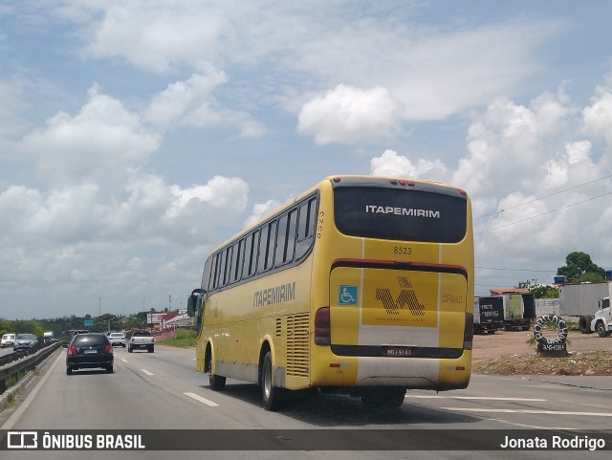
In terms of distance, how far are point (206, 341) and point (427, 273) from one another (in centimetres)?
1071

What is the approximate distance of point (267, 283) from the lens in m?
15.2

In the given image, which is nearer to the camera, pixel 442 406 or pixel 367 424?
pixel 367 424

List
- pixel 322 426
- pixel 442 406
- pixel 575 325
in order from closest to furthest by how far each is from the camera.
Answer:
pixel 322 426 → pixel 442 406 → pixel 575 325

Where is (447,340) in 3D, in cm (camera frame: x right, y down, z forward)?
(235, 185, 1259)

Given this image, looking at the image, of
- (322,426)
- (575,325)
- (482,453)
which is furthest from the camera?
(575,325)

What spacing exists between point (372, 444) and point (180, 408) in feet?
19.8

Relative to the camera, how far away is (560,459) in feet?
28.6

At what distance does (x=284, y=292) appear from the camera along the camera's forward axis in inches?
545

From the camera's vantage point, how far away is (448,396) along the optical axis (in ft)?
59.3

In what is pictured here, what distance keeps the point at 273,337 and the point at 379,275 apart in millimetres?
2972

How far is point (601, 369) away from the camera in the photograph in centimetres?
2397

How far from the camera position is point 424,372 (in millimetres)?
12320

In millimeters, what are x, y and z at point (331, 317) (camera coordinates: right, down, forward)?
(403, 1399, 12016)

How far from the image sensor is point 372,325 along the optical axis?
12.2 metres

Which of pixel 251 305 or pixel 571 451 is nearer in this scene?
pixel 571 451

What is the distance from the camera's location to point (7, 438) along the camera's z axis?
37.0 feet

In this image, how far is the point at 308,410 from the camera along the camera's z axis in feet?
47.7

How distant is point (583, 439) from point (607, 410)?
4.58m

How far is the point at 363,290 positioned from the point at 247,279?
215 inches

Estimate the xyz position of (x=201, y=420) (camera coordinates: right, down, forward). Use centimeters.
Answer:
(-179, 325, 1290)

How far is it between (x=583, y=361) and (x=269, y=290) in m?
15.0

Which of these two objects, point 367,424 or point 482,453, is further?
point 367,424
